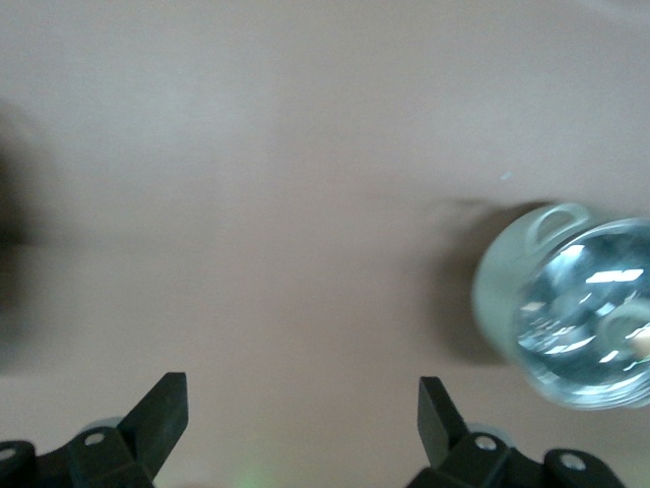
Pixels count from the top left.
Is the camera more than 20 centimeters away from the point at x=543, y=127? yep
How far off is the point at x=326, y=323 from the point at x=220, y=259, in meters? 0.184 meters
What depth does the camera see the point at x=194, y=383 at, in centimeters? 61.9 centimeters
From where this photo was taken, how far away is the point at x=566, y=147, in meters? 0.548 meters
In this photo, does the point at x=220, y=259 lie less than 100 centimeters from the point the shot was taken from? yep
